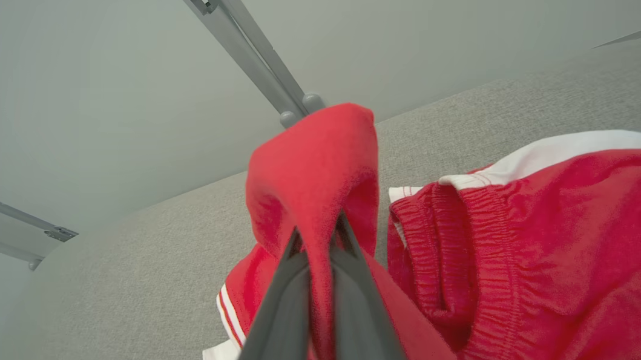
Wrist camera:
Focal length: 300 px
What's the depth to the pale wall at (x=75, y=94)?
A. 28 cm
B. 14 cm
C. 111 cm
D. 56 cm
D.
How much depth separates the point at (x=377, y=316) from the grey metal rail at (x=239, y=39)?
A. 44 cm
B. 70 cm
A.
At what distance from the camera does the point at (x=628, y=355) appear?
A. 10 cm
B. 6 cm
A.
Give me the range from the camera to the point at (x=542, y=210).
A. 6 cm
B. 14 cm
C. 3 cm
B.
